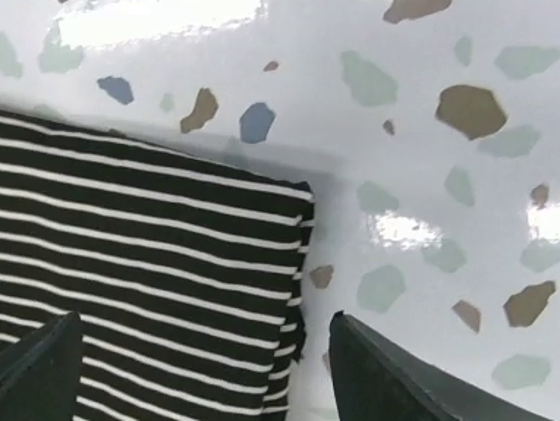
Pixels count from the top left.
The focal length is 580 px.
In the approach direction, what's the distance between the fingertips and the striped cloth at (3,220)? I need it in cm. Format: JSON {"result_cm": 9.3}
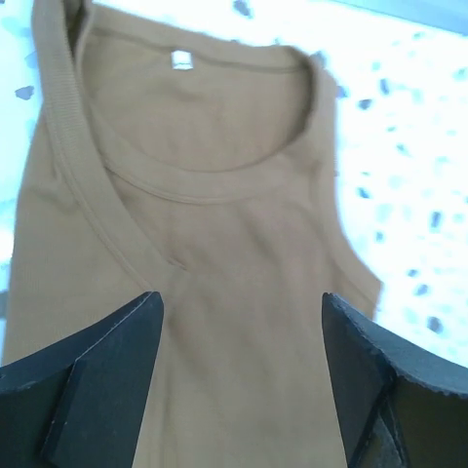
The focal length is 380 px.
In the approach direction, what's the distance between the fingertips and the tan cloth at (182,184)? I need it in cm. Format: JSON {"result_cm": 13.1}
